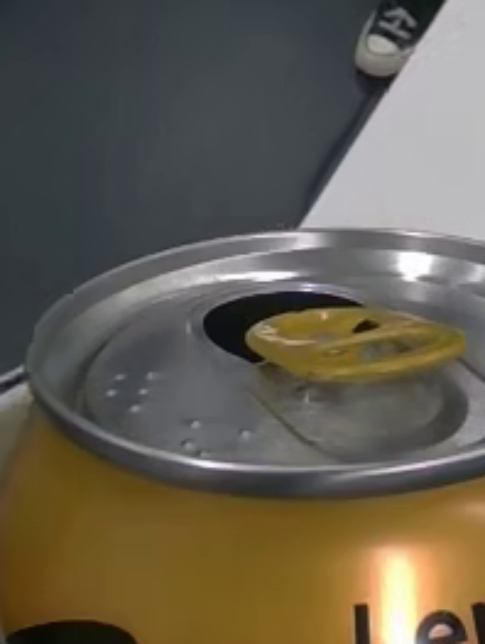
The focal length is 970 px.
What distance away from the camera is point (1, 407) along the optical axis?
28.7 centimetres

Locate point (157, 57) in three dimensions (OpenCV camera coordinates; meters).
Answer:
(-0.133, -0.425, 1.554)

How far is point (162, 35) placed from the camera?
1570mm

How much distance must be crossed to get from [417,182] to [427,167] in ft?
0.045

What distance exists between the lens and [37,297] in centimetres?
138.2

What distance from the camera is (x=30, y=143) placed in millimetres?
1487

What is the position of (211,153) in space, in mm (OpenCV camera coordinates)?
(-45, -259, 1480)

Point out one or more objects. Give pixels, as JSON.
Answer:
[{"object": "can", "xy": [329, 586]}]

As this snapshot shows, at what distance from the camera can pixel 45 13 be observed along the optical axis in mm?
1591

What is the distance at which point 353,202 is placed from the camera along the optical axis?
0.584 meters

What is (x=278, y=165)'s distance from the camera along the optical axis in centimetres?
147.0

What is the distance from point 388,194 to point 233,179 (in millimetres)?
889

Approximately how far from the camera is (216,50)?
1559 mm
